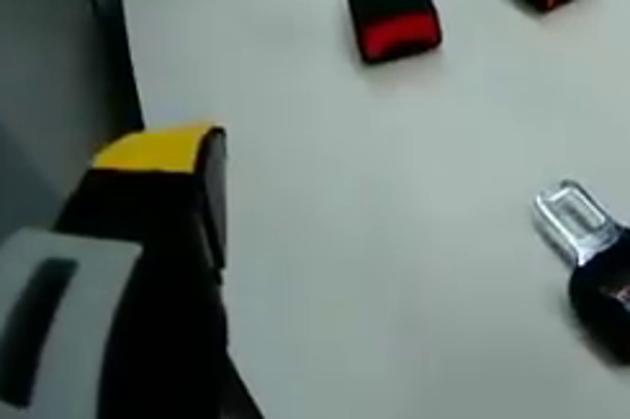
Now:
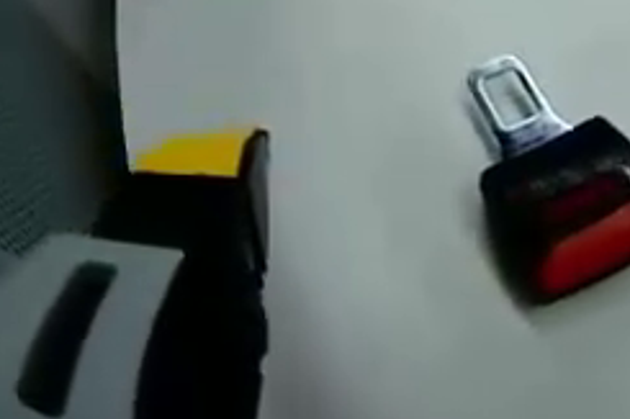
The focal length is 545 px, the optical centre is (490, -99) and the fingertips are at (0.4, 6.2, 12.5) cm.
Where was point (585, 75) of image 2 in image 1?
[625, 189]
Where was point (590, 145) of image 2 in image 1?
out of view
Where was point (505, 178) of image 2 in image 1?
[597, 271]
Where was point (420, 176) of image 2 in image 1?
[505, 284]
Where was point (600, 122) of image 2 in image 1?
out of view
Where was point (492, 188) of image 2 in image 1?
[581, 282]
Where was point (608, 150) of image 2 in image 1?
out of view
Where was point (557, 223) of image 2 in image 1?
out of view
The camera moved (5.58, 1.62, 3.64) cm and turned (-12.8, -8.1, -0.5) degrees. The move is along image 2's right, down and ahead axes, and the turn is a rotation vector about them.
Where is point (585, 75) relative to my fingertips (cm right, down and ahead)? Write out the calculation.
Match in image 1: (625, 189)
Lens distortion: too large to triangulate
Depth by eye ≈ 19.5 cm
Right of the camera ≈ 3.6 cm
Down from the camera ≈ 6.5 cm
Offset = (right, down, depth) - fingertips = (3.6, 6.5, 19.5) - (0.4, 6.2, 12.5) = (3.2, 0.3, 7.0) cm
Between the fingers? no
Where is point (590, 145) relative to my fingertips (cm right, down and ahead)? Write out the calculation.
Match in image 1: out of view, so can't triangulate
Depth by eye ≈ 14.3 cm
Right of the camera ≈ 2.9 cm
Down from the camera ≈ 7.0 cm
Offset = (right, down, depth) - fingertips = (2.9, 7.0, 14.3) - (0.4, 6.2, 12.5) = (2.5, 0.8, 1.8) cm
Between the fingers? no
